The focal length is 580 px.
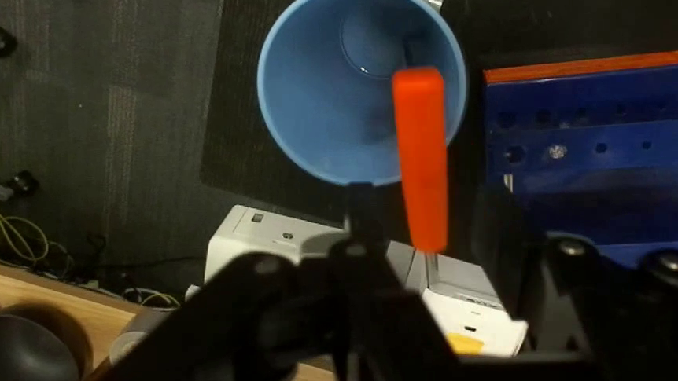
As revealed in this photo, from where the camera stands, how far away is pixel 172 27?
1311 mm

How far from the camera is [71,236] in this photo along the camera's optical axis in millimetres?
1627

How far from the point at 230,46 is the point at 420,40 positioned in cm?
12.9

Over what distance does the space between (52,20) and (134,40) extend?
7.80 inches

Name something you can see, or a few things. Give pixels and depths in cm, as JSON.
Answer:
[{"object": "dark blue box", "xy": [664, 153], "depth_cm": 29.4}, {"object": "tall light-blue cup", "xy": [318, 106], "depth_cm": 30.6}]

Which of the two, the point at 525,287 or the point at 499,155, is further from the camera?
the point at 499,155

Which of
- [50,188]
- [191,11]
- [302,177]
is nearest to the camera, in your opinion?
[302,177]

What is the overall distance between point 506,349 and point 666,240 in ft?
2.961

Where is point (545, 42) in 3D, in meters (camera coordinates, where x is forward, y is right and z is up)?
(0.356, 0.126, 0.090)

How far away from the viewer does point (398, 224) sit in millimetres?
418

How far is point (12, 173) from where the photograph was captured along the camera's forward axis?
1549 mm

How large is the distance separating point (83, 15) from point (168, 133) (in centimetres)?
32.4

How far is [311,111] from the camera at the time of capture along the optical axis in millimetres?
297

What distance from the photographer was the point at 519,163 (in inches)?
12.32

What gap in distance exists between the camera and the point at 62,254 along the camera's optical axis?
165.1 cm

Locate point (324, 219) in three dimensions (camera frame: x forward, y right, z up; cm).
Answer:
(43.0, -1.1, -2.2)

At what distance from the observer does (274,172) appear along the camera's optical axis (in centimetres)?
41.8

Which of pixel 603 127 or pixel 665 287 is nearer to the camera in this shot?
pixel 665 287
